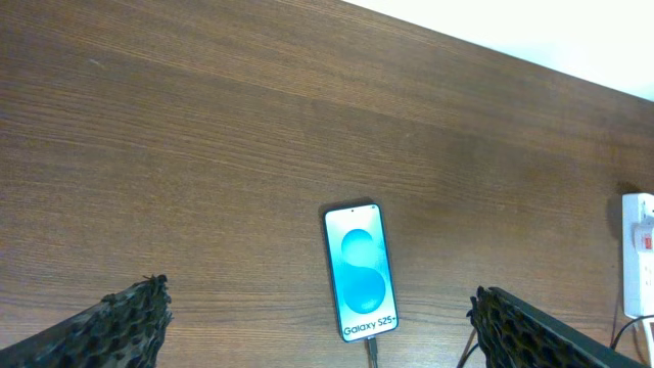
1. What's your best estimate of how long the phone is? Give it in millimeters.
156
